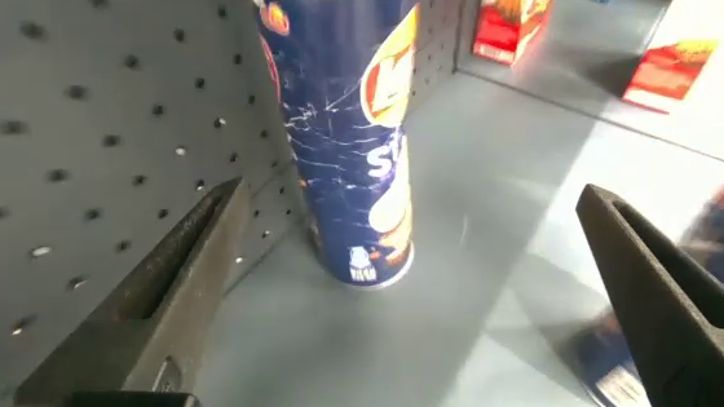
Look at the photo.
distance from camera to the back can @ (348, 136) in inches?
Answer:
approximately 7.3 in
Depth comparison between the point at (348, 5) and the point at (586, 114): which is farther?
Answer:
the point at (586, 114)
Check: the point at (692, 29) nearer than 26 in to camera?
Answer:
yes
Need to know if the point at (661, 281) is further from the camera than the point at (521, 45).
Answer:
no
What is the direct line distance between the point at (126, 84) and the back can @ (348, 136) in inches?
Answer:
approximately 3.8 in
